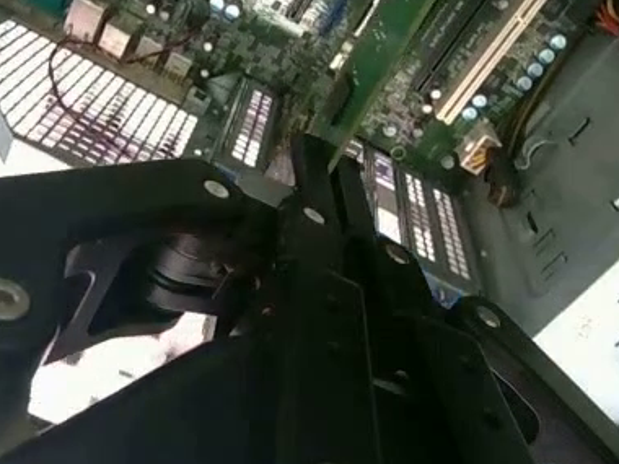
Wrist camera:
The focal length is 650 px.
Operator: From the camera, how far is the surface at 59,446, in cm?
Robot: 6.4 cm
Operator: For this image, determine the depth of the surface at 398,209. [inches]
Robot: 13.8 in
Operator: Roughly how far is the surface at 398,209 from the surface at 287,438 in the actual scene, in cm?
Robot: 28.6 cm
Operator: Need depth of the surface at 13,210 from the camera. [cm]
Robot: 8.5 cm
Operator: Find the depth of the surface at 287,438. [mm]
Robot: 70 mm
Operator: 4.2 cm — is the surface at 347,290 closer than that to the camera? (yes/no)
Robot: no
